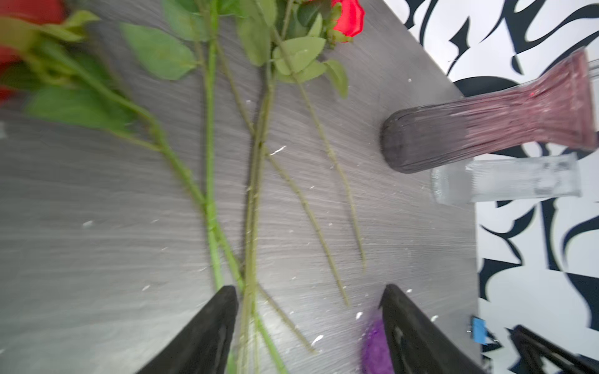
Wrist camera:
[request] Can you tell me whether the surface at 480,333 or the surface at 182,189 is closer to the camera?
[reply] surface at 182,189
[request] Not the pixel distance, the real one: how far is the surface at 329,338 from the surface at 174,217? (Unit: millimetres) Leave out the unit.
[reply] 223
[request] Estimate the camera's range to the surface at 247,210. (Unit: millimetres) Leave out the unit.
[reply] 208
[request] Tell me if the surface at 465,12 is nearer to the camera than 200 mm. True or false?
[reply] false
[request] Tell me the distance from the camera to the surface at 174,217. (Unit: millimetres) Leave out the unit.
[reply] 171
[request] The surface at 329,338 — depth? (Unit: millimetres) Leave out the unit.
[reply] 258
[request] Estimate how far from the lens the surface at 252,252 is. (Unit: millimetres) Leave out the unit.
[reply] 205
